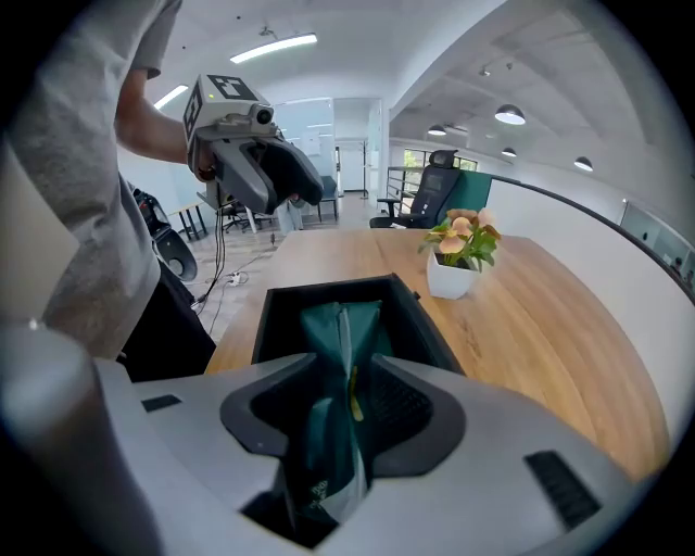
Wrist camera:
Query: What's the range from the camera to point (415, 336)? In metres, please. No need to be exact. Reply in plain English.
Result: Around 0.1 m.
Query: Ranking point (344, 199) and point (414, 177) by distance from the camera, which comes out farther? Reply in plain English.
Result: Point (344, 199) is further.
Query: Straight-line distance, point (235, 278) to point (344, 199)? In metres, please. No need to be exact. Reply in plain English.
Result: Close to 4.1 m.
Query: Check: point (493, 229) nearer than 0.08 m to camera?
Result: No
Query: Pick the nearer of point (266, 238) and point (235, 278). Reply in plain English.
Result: Should be point (235, 278).
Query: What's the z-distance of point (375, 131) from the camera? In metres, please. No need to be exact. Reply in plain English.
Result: 2.9 m.
